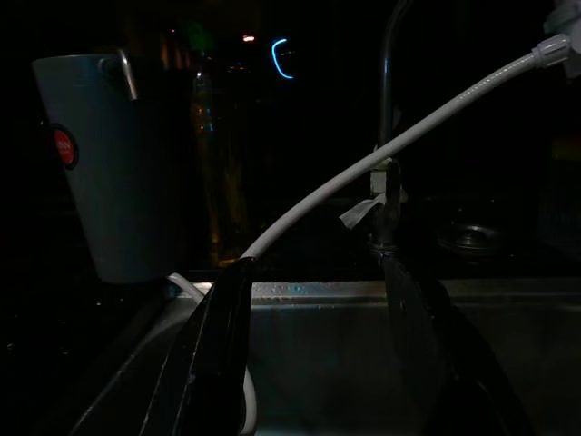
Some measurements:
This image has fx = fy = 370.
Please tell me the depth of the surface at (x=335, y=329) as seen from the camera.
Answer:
38.7 cm
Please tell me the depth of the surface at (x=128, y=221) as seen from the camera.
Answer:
39.9 cm
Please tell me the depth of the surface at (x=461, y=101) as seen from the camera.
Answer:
31.5 cm
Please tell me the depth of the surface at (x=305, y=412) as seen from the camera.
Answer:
38.7 cm
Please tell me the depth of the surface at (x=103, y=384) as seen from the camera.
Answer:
30.2 cm
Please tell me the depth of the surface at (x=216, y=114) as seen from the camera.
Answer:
41.7 cm
